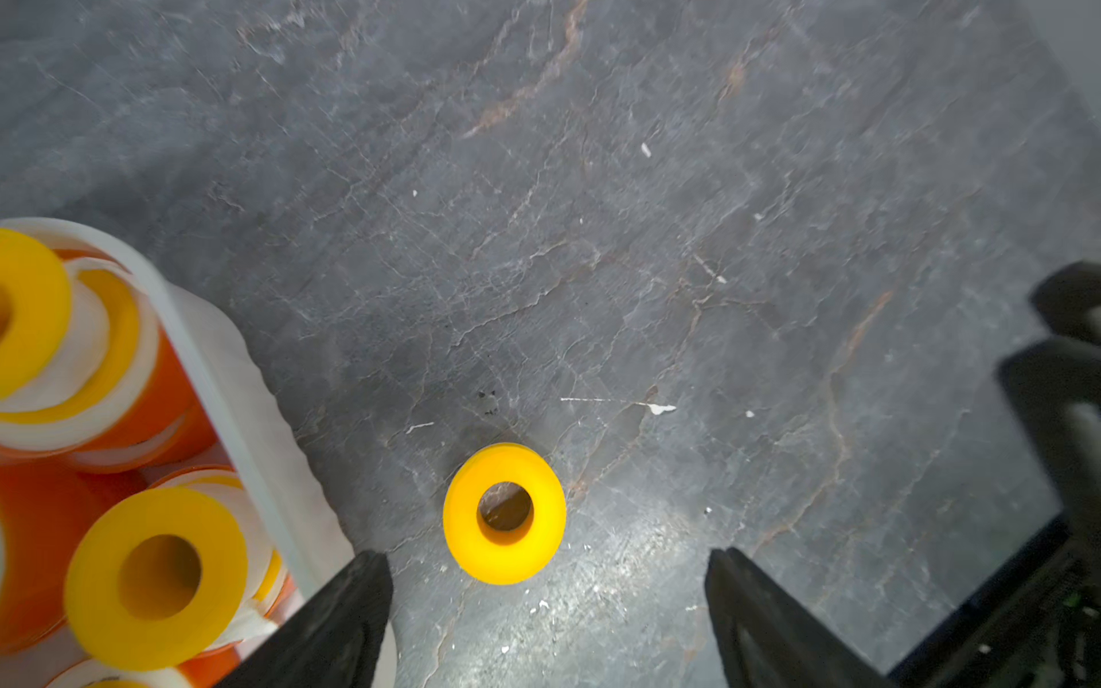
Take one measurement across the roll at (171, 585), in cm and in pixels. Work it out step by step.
Physical size ≈ 5.7 cm
Opposite edges: (139, 494), (196, 655)
Apparent size = √((196 − 139)² + (655 − 494)²) = 171 px
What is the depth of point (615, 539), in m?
0.211
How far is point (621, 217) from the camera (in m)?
0.235
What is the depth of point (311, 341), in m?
0.204
